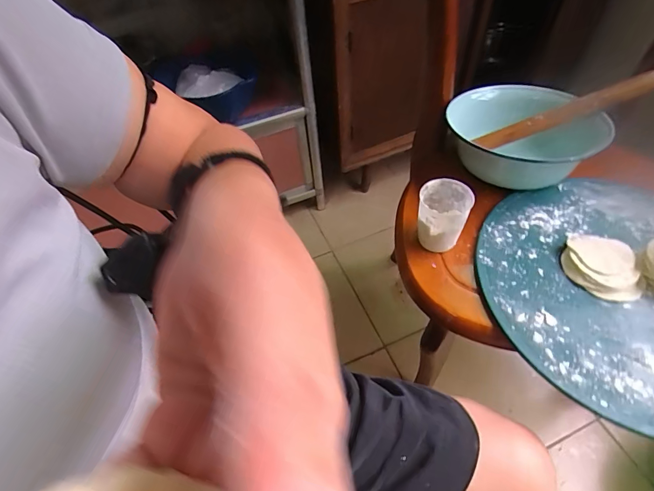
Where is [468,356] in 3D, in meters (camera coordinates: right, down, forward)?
(0.329, 0.260, 0.864)

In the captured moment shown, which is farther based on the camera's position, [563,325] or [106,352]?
[563,325]

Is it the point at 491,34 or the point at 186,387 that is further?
the point at 491,34

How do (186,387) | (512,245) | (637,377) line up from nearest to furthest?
(186,387), (637,377), (512,245)

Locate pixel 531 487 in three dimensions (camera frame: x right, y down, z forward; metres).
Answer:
(0.189, 0.223, 0.342)

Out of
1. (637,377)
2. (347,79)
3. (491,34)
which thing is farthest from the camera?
(491,34)

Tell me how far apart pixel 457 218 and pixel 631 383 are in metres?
0.230

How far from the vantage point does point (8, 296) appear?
155mm

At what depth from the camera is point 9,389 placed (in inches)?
6.18

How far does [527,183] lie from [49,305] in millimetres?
554

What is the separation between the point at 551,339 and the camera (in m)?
0.395

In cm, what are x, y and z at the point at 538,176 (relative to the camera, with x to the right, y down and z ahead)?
(29.3, -9.5, 51.3)

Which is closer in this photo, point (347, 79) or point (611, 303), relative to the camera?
point (611, 303)

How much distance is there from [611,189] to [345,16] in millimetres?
574

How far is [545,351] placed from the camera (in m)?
0.388

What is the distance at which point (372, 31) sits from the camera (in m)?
0.763

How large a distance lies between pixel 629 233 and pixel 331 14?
0.690 meters

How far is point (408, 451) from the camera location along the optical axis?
0.345 metres

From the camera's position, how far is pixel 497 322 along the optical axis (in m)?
0.416

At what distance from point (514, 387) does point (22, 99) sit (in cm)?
90.7

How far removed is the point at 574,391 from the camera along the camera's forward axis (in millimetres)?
359

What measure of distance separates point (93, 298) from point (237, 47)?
1052mm

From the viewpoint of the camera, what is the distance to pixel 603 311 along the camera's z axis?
411mm
